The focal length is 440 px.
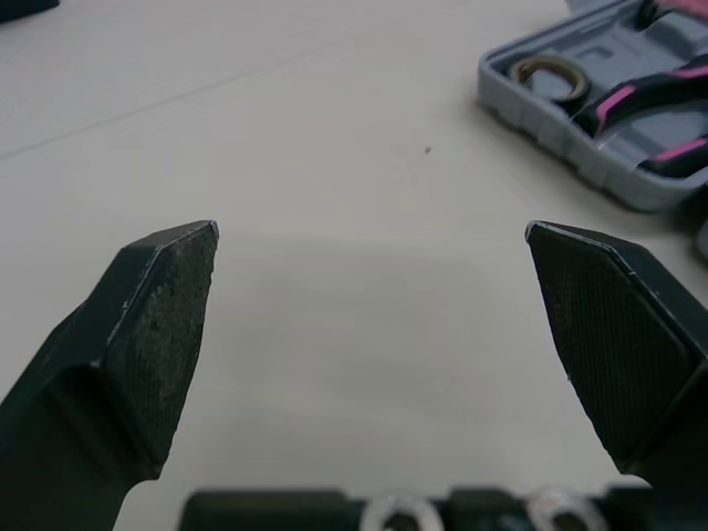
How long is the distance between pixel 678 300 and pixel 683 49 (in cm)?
25.1

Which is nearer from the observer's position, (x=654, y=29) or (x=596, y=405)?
(x=596, y=405)

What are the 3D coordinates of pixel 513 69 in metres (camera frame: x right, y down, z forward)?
(0.083, -0.102, 0.223)

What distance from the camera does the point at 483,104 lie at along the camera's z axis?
24.1 centimetres

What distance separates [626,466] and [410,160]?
17.9cm

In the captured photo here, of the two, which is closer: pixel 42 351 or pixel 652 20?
pixel 42 351

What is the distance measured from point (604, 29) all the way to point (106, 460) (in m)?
0.31

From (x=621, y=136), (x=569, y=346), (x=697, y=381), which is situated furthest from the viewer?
(x=621, y=136)

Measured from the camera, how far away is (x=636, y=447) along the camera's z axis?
6.4 cm

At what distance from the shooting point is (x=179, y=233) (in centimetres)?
8.0

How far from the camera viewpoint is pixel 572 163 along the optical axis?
206 millimetres

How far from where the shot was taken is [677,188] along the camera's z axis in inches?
6.77

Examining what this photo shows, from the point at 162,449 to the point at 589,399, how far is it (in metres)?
0.07

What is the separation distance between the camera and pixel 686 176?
17.8cm

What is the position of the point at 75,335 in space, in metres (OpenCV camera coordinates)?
(-0.036, 0.009, 0.056)

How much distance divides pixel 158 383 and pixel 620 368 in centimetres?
7.1

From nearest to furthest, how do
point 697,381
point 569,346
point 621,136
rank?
point 697,381 < point 569,346 < point 621,136

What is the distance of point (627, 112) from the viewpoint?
8.04 inches

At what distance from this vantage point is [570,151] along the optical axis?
202 mm

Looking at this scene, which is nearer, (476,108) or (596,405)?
(596,405)

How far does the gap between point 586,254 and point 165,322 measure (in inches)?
2.81

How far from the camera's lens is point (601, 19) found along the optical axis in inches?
9.81

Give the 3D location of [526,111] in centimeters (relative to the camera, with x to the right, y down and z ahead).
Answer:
(8.5, -7.7, 21.3)
